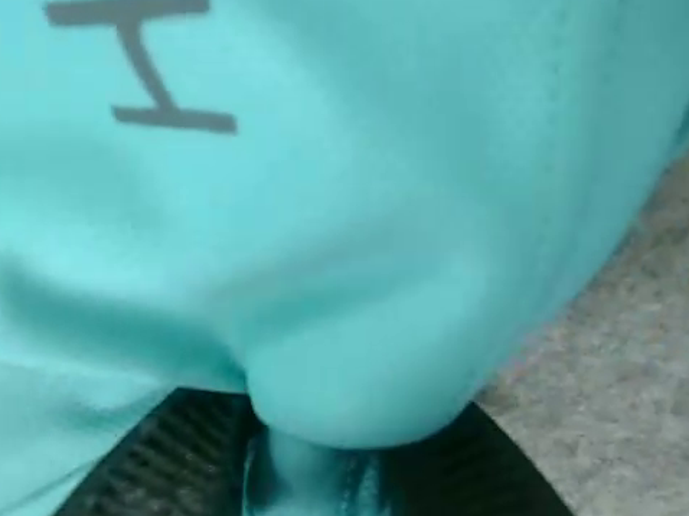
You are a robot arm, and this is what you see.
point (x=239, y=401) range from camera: 11.1 centimetres
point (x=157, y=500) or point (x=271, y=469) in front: Point (x=157, y=500)
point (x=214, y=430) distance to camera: 10.2 centimetres
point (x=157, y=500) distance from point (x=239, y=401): 2.6 centimetres
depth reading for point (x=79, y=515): 8.5 centimetres
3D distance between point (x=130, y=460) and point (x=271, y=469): 2.7 centimetres
